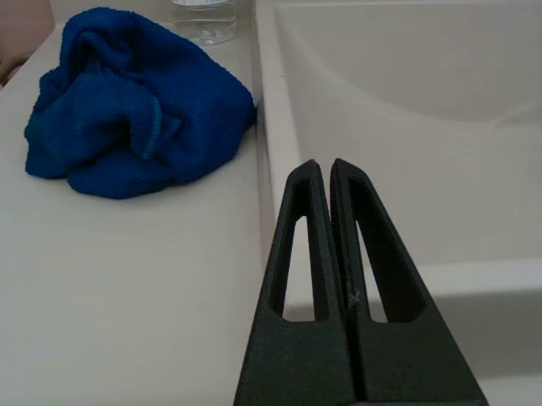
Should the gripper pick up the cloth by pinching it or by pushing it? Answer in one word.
Pinching

Estimate the distance from the camera to the sink basin seen at (475,207). (in inches) Roughly is fine.
About 15 inches

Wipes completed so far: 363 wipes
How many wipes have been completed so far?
363 wipes

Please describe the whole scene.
A black gripper points forward over the edge between a pale flat surface and a white basin. A crumpled blue cloth lies on the surface to the left, with part of a clear container behind it.

which is deeper the surface at (213,75) or the blue towel seen at (136,106)
The surface at (213,75)

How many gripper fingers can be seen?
There are two gripper fingers.

